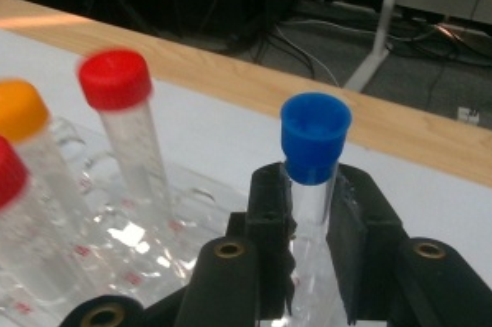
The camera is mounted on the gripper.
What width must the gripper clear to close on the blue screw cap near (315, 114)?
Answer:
0.5 inches
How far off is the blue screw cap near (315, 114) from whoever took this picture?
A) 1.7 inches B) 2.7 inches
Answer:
B
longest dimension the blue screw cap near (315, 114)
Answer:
0.7 inches
